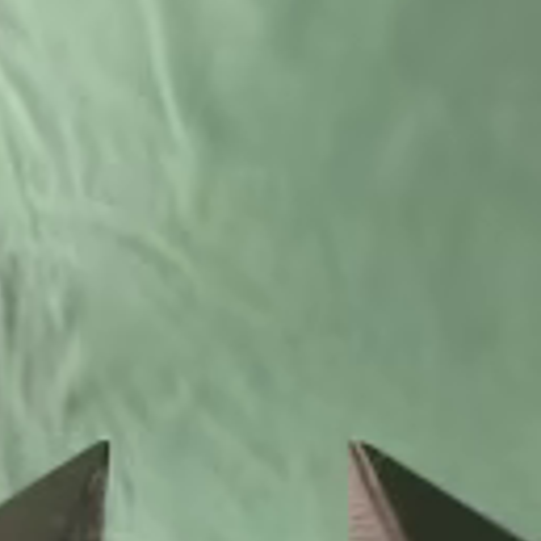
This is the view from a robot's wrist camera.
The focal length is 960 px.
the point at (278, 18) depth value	0.278m.
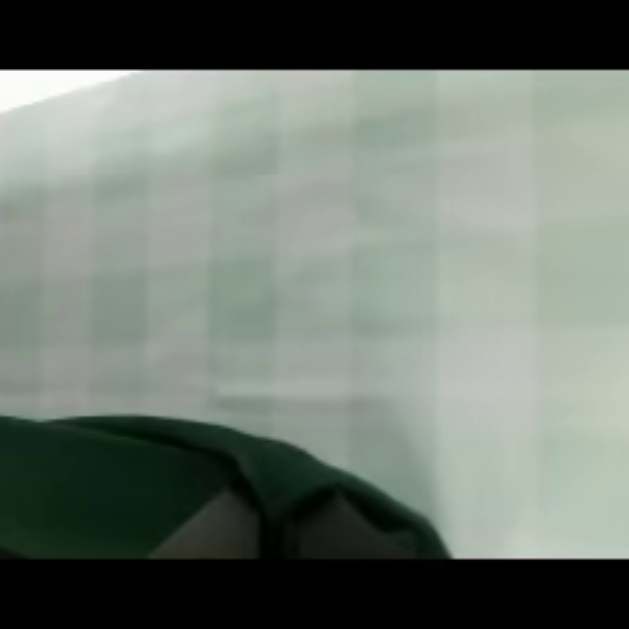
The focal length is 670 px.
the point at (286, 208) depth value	0.337m.
